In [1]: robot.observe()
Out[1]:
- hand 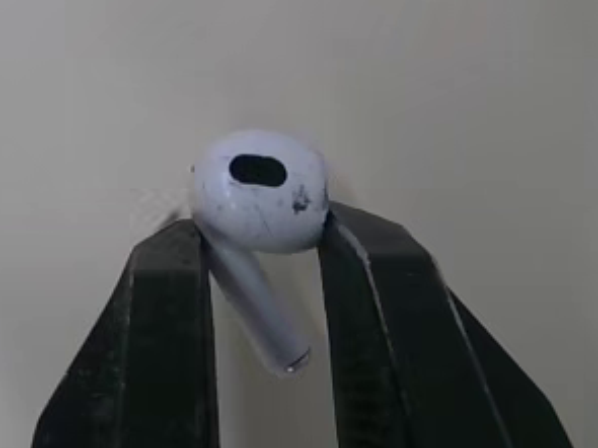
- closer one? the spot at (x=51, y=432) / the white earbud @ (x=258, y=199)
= spot at (x=51, y=432)
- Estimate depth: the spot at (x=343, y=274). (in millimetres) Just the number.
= 85
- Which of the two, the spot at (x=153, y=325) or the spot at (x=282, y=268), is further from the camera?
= spot at (x=282, y=268)
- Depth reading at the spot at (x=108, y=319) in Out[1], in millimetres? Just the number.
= 74
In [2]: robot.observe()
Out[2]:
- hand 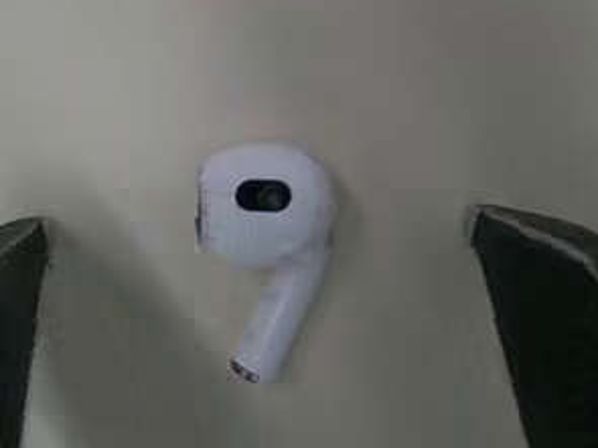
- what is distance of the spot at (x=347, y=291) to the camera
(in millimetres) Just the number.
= 108
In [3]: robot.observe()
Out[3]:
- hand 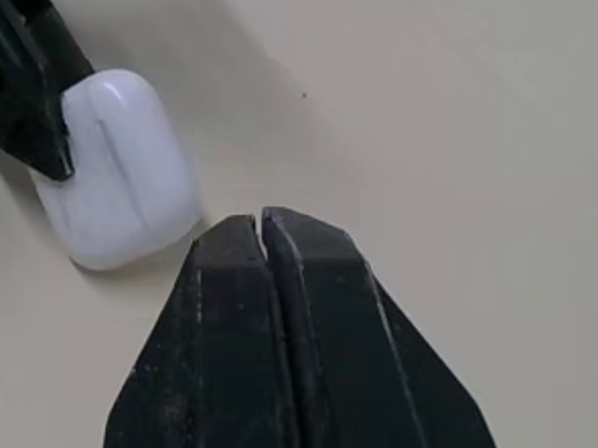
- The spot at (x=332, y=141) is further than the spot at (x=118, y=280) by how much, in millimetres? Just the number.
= 53
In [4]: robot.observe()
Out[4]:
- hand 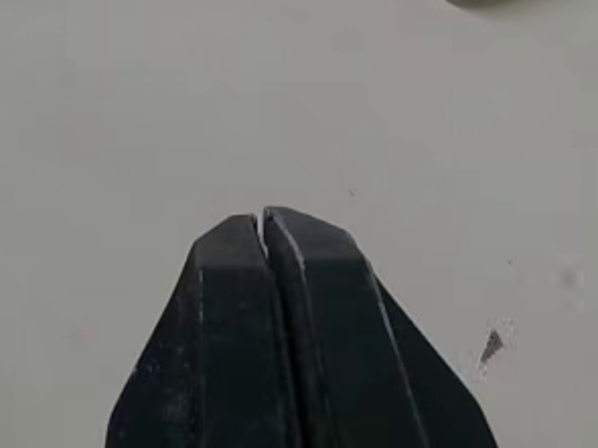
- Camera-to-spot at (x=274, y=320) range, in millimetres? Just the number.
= 72
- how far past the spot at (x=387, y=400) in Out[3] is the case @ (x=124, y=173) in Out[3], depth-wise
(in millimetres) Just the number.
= 149
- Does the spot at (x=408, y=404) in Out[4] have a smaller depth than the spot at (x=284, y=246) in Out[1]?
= Yep.
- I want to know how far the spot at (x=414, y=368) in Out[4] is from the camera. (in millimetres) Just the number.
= 72
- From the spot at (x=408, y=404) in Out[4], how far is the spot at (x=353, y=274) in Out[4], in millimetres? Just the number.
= 15
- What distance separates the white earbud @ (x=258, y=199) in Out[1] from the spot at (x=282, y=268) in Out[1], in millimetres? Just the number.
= 19
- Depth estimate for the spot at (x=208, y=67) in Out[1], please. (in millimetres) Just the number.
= 115
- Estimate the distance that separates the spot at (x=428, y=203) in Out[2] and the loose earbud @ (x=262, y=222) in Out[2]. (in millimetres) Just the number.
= 22
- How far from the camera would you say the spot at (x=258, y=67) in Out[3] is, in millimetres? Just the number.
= 288
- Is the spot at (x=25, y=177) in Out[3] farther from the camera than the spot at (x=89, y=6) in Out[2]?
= Yep.
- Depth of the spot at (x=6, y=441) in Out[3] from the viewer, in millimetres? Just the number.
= 187
